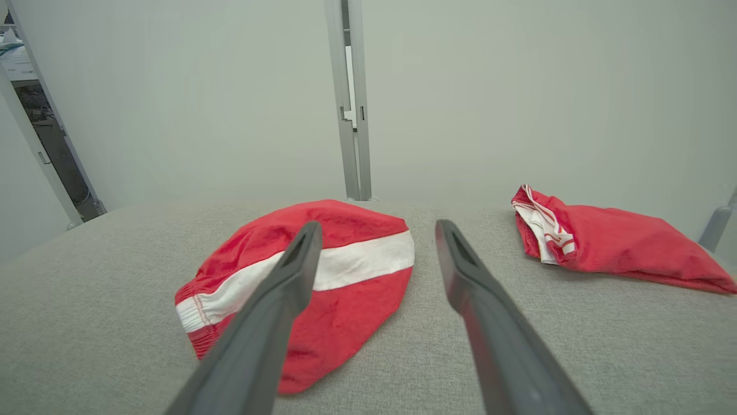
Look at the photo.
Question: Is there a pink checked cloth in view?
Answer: No.

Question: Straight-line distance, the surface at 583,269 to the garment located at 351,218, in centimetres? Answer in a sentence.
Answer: The estimated distance from the garment located at 351,218 to the surface at 583,269 is 24 cm.

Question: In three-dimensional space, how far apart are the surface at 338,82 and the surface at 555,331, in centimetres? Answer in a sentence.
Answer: A straight line from the surface at 338,82 to the surface at 555,331 would be 69 cm long.

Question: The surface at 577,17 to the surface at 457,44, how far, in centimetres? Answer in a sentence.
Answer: The 3D distance between the surface at 577,17 and the surface at 457,44 comes to 25 cm.

